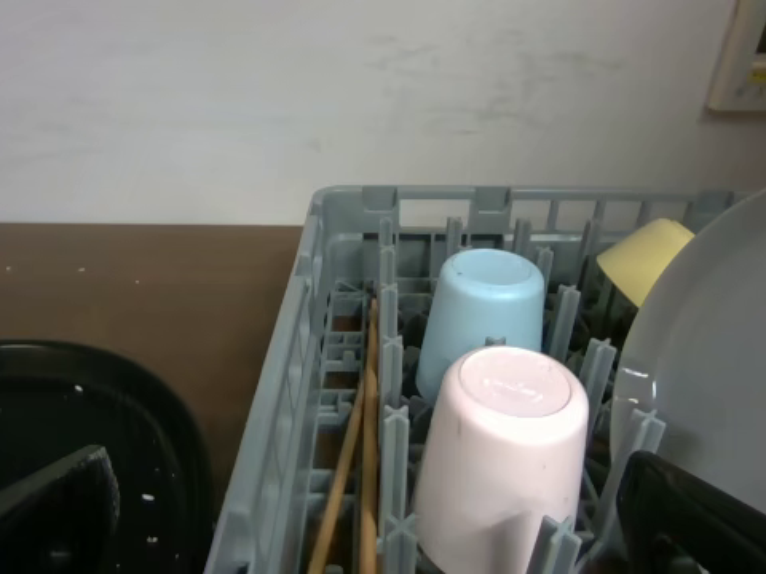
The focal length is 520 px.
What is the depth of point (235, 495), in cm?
17.3
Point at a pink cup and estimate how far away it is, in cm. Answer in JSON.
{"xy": [508, 436], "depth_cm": 19.2}
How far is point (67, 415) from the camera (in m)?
0.344
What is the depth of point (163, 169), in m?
0.608
